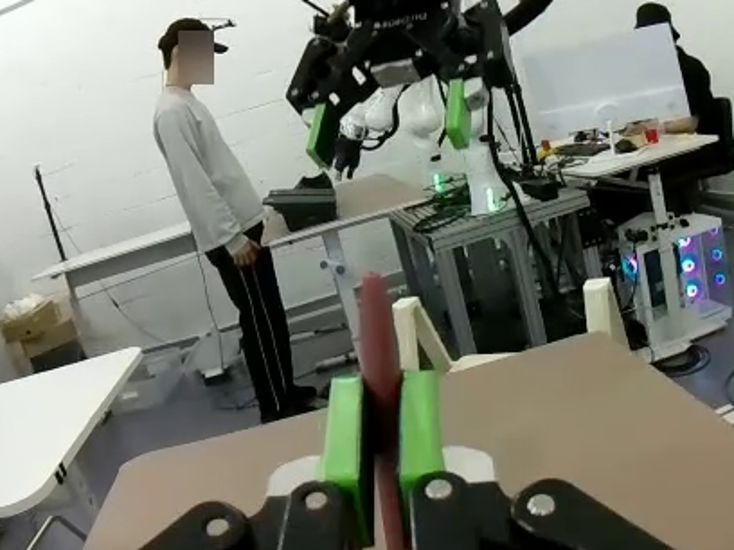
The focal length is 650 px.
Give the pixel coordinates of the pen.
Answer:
[371,319]

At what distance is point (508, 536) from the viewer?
106 mm

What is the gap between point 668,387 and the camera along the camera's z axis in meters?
0.583

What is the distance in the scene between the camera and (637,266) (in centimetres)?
236.1

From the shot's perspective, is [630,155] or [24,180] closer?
[630,155]

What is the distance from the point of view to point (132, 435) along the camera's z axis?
3.108m

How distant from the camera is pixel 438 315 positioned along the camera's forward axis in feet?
9.227

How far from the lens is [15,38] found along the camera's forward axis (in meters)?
3.730

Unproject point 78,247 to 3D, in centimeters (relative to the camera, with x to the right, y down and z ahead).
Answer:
(-193.0, -17.1, 407.1)

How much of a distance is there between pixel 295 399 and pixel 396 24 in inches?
96.06

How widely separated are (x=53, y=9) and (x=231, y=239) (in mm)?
2683

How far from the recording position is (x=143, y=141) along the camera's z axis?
396.3 centimetres

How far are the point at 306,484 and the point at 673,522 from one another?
394mm

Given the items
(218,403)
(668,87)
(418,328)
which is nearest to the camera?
(418,328)

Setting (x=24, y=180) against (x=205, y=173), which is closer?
(x=205, y=173)

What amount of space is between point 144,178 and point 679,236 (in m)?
3.169

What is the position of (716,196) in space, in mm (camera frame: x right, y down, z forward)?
(2106, -454, 3522)

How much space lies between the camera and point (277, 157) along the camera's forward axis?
13.325 ft
